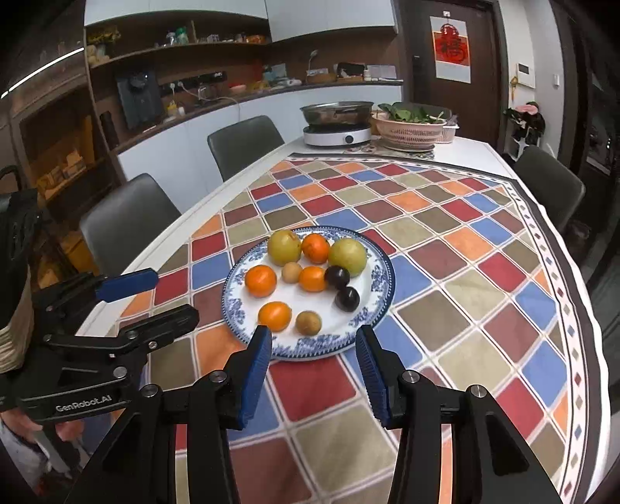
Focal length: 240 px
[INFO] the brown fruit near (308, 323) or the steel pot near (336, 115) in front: brown fruit
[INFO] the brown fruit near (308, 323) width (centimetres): 2.7
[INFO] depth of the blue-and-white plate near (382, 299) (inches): 10.1
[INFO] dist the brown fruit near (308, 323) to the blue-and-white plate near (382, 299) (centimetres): 8.6
